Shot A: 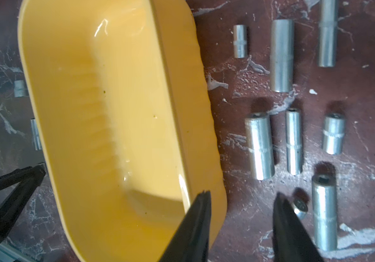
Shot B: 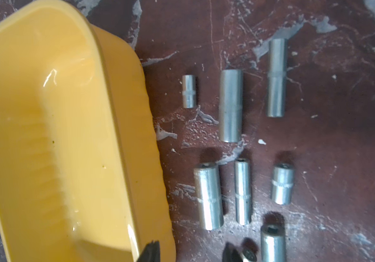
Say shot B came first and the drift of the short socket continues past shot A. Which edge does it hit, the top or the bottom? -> the top
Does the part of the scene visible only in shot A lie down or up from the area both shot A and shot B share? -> down
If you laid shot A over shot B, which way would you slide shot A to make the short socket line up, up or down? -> down
